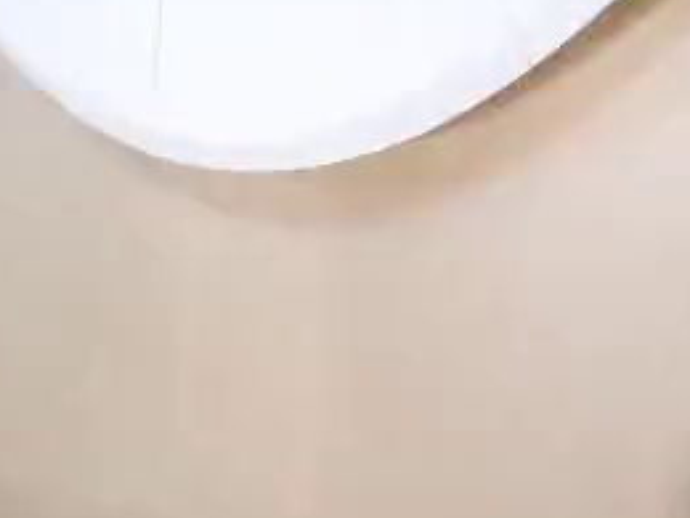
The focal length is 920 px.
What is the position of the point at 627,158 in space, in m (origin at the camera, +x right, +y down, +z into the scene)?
(0.028, -0.010, 0.092)

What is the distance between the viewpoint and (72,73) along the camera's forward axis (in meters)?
0.131

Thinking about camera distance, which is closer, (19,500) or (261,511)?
(261,511)

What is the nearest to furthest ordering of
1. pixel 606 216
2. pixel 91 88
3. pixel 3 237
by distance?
pixel 606 216
pixel 91 88
pixel 3 237

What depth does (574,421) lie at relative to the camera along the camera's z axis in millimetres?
105

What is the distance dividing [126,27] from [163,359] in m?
0.054

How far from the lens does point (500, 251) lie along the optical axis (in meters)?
0.104

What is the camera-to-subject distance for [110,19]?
12.4 cm

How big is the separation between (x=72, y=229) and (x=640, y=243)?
0.315 ft

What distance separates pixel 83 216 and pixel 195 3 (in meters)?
0.050

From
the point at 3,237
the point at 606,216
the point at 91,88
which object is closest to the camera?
the point at 606,216

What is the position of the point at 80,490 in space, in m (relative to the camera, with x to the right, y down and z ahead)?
(-0.051, 0.045, 0.177)

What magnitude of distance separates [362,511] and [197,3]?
0.236 feet

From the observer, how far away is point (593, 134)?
93mm

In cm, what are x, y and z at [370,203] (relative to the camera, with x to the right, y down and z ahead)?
(0.3, -0.7, 11.2)

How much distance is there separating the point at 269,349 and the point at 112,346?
0.038 metres

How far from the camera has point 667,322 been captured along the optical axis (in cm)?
9.5

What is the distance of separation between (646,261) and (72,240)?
0.097 meters

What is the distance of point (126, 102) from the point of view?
0.414 feet

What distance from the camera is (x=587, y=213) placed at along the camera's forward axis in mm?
96

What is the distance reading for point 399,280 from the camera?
0.113 m

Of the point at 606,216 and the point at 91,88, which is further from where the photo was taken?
the point at 91,88
